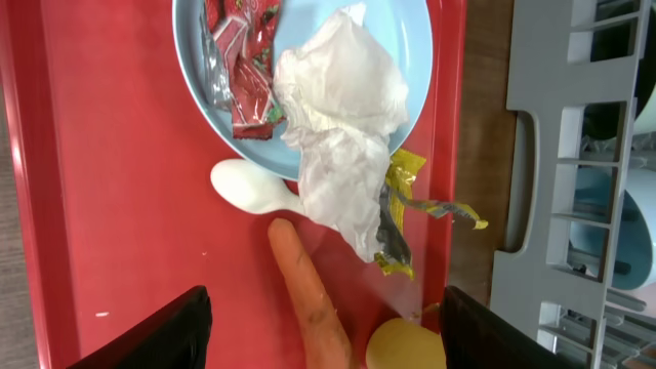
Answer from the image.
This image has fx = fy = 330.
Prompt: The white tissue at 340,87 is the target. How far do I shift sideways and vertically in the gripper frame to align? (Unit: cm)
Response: right: 0.8 cm / up: 3.7 cm

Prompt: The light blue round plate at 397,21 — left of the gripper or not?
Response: nope

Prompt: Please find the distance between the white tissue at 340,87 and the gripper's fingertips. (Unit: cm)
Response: 13.8 cm

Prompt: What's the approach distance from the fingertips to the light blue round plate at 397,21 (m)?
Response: 0.215 m

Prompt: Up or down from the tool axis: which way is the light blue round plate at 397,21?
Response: up

